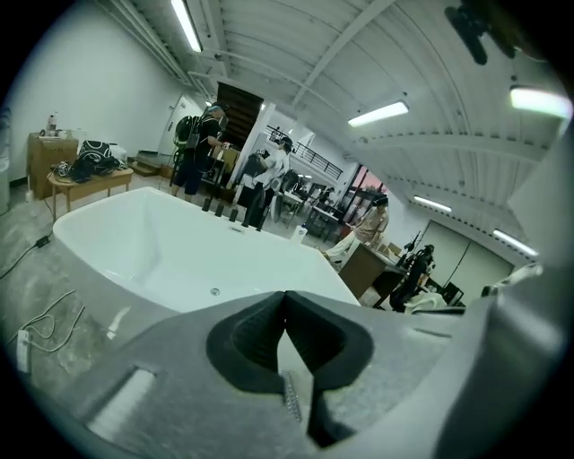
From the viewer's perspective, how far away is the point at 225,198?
9.491 feet

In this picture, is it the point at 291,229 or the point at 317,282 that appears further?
the point at 291,229

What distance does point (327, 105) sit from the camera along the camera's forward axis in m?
2.09

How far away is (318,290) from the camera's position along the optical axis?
0.69 metres

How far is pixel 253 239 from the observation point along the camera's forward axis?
861 mm

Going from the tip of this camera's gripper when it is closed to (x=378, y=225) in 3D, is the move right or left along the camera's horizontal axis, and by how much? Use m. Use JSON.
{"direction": "right", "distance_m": 1.518}

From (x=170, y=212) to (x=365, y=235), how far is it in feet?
8.27

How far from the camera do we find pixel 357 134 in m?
2.58

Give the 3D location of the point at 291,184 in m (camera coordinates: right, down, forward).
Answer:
(0.180, -1.100, 3.396)

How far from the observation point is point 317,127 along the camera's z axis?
2815 millimetres

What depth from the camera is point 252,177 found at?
249.9cm

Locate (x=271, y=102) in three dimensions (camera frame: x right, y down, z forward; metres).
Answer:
(-0.321, -2.944, 2.535)

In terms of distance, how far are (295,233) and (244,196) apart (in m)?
1.88

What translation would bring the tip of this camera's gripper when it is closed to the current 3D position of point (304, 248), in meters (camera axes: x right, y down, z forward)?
(0.150, 0.125, 0.974)

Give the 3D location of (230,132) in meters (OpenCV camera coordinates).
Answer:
(-1.707, -2.955, 3.558)

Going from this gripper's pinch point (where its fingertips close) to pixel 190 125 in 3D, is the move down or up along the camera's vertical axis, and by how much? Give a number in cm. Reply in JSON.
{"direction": "up", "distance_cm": 133.1}

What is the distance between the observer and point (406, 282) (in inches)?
50.39

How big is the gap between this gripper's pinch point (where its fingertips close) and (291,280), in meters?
0.62

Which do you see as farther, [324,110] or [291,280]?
[324,110]

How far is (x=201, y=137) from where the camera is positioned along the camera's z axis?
4.388 feet

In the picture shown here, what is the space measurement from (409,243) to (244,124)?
228.64 inches

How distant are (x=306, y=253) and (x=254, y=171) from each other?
2.61 meters

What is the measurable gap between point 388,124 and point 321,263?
268.4 centimetres

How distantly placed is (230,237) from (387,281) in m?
2.15

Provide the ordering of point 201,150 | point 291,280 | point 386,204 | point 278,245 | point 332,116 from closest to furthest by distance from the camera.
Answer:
point 291,280 → point 278,245 → point 201,150 → point 386,204 → point 332,116

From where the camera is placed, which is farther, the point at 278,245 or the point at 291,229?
the point at 291,229

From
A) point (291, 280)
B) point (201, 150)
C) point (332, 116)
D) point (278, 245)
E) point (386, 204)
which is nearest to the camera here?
point (291, 280)
